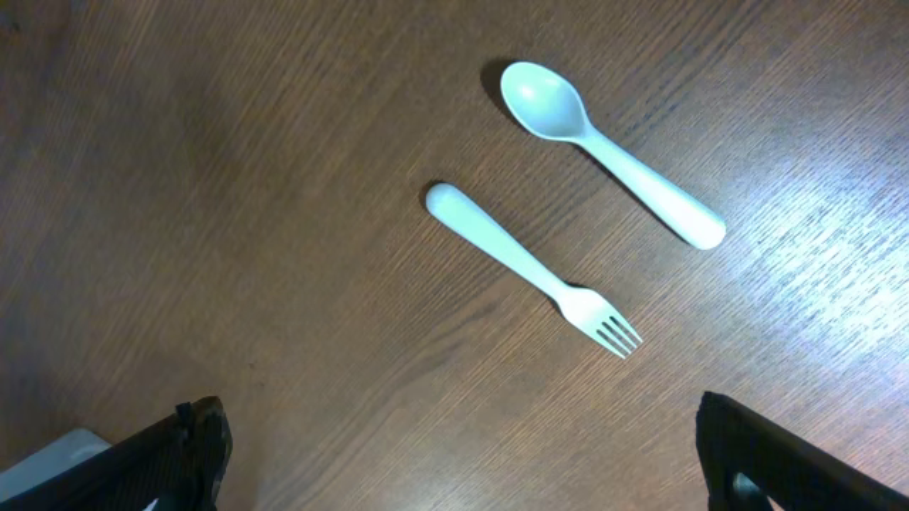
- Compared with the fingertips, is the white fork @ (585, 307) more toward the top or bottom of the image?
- top
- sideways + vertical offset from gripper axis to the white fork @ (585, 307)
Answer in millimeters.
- right 85 millimeters, down 81 millimeters
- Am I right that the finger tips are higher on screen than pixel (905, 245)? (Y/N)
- N
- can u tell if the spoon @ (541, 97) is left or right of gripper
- right
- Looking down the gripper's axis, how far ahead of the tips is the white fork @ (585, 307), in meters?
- 0.180 meters
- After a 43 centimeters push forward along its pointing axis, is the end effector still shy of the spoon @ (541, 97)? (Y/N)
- N
